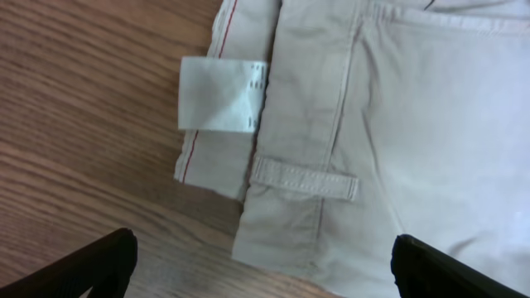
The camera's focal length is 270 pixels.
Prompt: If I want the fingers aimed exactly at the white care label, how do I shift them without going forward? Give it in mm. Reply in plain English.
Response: The offset is 27 millimetres to the left and 34 millimetres up.

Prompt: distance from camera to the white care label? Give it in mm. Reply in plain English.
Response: 176 millimetres or so.

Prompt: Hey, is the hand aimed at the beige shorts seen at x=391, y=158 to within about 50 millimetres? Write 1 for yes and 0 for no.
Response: 0

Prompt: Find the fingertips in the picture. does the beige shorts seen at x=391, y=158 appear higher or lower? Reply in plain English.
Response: In the picture, the beige shorts seen at x=391, y=158 appears higher than the fingertips.

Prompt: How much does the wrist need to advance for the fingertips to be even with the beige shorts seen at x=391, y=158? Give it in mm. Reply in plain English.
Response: 98 millimetres or so.

